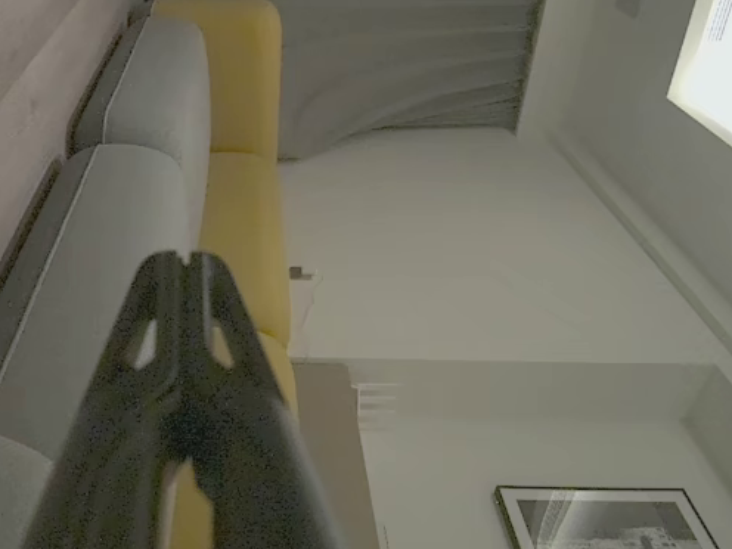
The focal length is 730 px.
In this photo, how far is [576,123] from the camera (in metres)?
4.25

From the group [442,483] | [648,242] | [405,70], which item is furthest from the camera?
[405,70]

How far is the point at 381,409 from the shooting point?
108.37 inches

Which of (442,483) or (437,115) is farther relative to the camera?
(437,115)

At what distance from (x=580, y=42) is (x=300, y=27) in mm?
1536

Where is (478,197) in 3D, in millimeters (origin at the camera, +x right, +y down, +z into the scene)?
(528, -384, 3675)

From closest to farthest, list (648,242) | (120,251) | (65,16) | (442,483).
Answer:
(120,251), (65,16), (442,483), (648,242)

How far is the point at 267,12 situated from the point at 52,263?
75.08 inches

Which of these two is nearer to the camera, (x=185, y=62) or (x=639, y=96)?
(x=185, y=62)

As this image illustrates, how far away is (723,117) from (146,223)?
2748 millimetres

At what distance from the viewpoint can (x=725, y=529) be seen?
104.83 inches

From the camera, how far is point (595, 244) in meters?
3.46

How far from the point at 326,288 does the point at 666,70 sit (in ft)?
6.46

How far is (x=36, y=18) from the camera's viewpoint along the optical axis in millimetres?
1571

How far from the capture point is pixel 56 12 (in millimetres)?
1733

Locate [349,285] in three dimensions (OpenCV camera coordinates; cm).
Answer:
(-7.5, 4.0, 296.5)

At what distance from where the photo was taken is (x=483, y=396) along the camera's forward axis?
2821 mm

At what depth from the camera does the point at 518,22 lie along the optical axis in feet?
12.95

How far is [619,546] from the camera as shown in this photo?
2540 millimetres

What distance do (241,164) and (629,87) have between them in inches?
80.84

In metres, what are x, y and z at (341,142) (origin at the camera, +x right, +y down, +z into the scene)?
(-0.135, -0.736, 4.037)

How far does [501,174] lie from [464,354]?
146.7 centimetres

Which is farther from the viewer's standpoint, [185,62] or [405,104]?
[405,104]
